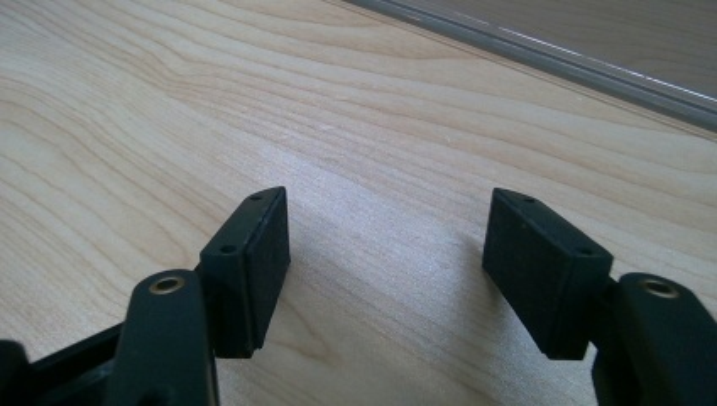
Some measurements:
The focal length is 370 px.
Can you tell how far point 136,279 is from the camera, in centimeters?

About 10.6 centimeters from the camera.

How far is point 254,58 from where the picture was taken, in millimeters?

Point 254,58 sits about 151 millimeters away.

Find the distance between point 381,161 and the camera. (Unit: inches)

Its depth is about 5.0 inches.

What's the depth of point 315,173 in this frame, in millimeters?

I'd say 123 millimeters.

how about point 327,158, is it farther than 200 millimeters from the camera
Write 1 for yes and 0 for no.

0

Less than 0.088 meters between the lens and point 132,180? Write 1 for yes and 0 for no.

0

